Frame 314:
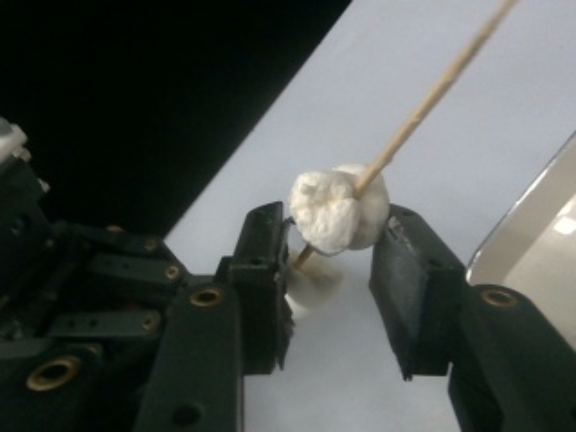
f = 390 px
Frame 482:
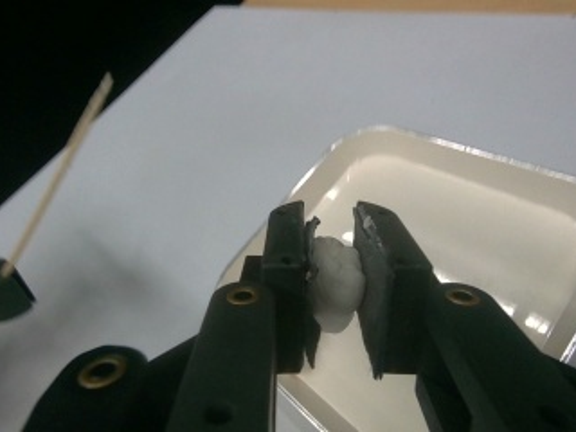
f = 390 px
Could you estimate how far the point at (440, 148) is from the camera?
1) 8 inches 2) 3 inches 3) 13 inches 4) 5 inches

1

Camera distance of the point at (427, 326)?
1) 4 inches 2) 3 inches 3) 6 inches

2

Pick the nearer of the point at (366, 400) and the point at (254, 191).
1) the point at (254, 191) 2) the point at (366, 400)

2

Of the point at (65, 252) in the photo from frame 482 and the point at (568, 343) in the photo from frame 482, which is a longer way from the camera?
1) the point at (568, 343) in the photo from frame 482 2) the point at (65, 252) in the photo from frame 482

2

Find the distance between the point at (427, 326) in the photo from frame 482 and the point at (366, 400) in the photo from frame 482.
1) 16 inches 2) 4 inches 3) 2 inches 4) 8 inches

2

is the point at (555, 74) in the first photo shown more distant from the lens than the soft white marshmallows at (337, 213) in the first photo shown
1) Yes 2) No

1

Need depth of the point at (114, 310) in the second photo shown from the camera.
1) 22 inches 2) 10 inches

2

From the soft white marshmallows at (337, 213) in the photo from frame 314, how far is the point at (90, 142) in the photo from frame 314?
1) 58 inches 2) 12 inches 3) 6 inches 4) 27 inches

4

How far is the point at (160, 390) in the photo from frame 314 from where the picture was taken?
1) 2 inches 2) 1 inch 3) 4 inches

1

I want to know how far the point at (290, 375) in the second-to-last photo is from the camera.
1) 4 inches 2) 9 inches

2

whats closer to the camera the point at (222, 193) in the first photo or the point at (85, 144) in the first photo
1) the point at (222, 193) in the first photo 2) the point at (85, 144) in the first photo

1

